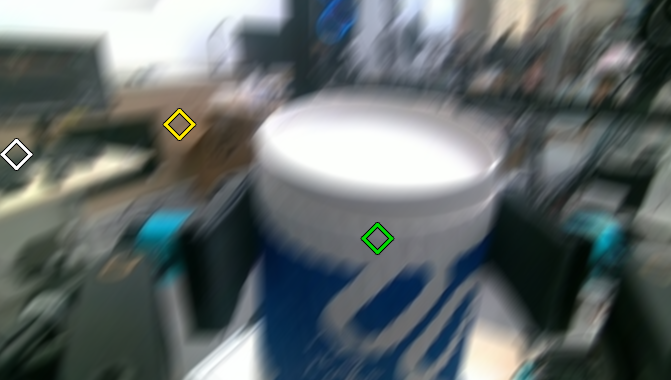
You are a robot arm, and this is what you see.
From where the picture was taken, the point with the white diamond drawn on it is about 1.37m away.
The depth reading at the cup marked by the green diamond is 0.07m.
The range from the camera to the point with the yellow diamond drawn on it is 2.65m.
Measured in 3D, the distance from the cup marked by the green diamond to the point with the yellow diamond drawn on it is 2.90m.
